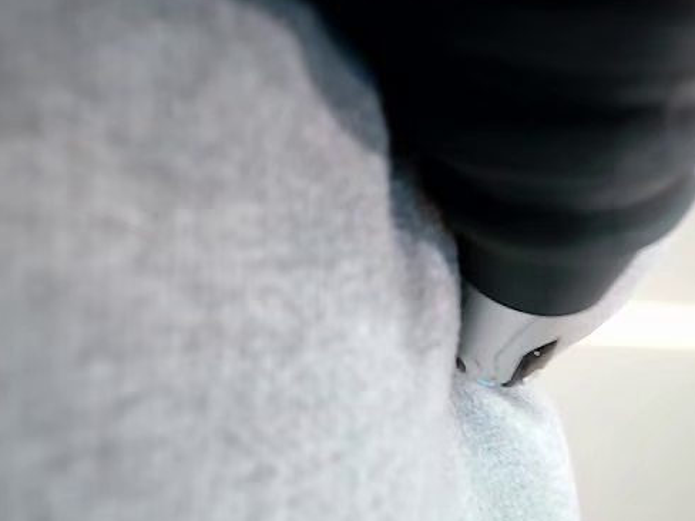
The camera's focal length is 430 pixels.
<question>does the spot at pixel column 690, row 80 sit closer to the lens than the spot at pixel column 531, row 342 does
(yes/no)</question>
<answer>yes</answer>
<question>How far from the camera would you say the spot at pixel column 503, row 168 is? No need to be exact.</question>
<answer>Looks like 6 cm.</answer>
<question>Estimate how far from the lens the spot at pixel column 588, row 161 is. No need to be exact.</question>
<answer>Depth: 5 cm.</answer>
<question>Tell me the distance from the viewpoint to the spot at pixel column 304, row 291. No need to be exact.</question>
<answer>Approximately 6 cm.</answer>
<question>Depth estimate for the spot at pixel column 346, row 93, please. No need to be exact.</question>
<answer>Approximately 6 cm.</answer>
